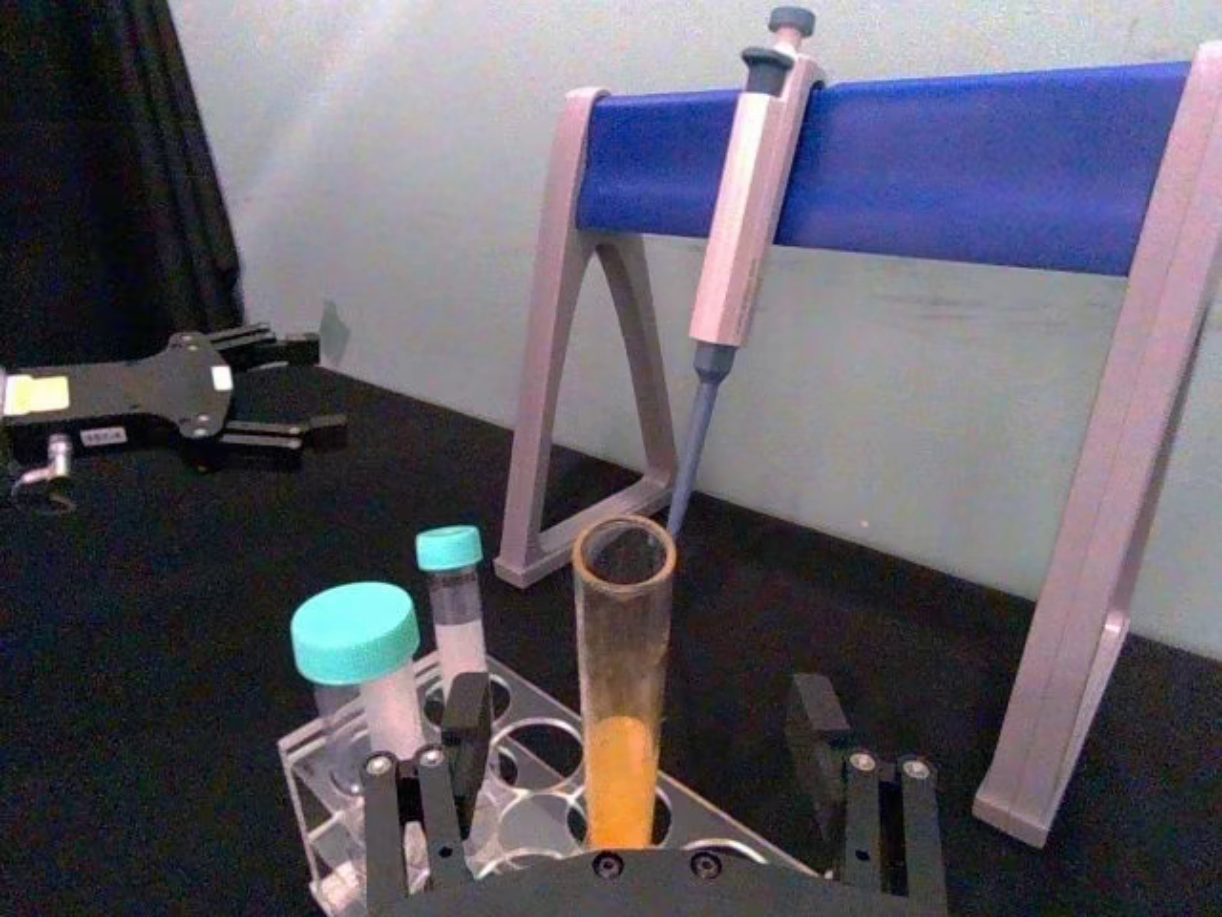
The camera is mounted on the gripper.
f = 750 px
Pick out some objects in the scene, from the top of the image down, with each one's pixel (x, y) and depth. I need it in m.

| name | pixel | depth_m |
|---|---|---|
| pipette | [770, 109] | 0.296 |
| pipette stand | [527, 554] | 0.444 |
| glass test tube | [449, 556] | 0.251 |
| glass test tube | [648, 627] | 0.137 |
| test tube rack | [529, 812] | 0.230 |

